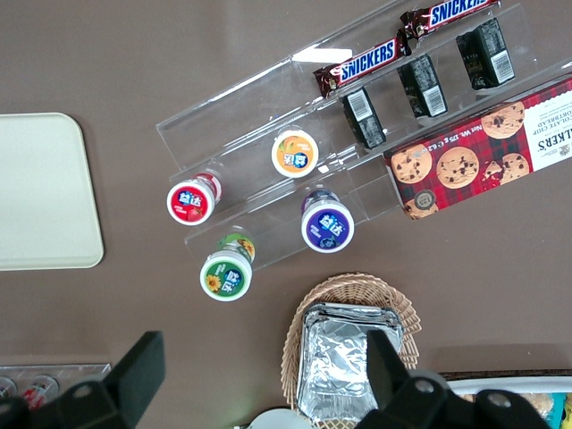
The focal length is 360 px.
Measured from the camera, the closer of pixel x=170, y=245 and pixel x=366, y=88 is pixel x=366, y=88.
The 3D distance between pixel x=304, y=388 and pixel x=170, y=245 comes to 0.319 m.
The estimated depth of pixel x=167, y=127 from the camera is 0.544 m.
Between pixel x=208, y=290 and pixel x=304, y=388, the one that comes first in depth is pixel x=208, y=290.
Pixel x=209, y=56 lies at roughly 0.524 m from the camera.
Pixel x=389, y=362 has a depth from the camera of 0.113 m.
